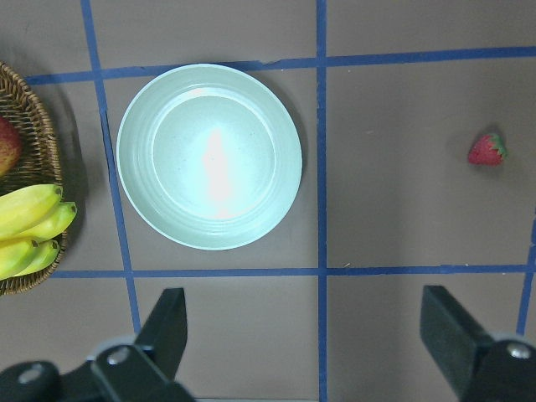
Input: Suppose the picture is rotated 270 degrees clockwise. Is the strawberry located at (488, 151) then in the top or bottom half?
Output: top
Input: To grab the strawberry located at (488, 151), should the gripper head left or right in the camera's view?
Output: right
